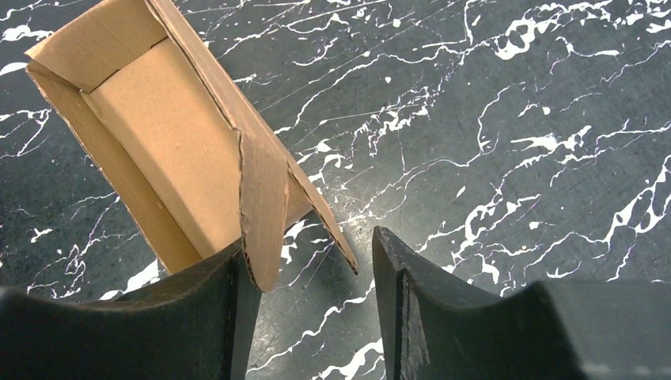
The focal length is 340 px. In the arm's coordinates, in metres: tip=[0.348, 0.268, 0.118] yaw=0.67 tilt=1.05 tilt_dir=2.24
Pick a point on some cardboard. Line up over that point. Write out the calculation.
Cardboard: pixel (203, 173)
Spot straight below the gripper: (323, 242)
Error right in the picture ~ -0.089 m
Error up in the picture ~ 0.052 m
Picture right, in the arm's axes = (cos(yaw), sin(yaw)) = (cos(0.67), sin(0.67)) = (0.784, 0.621)
Picture up, in the arm's axes = (-sin(yaw), cos(yaw)) = (-0.621, 0.784)
Move = error right * picture right + error up * picture up = -0.089 * (0.784, 0.621) + 0.052 * (-0.621, 0.784) = (-0.102, -0.015) m
New position = tip + move = (0.348, 0.268) + (-0.102, -0.015) = (0.246, 0.253) m
Distance to move = sqrt((-0.102)**2 + (-0.015)**2) = 0.103 m
Already lined up (within 0.02 m)? 0.103 >= 0.02, so no
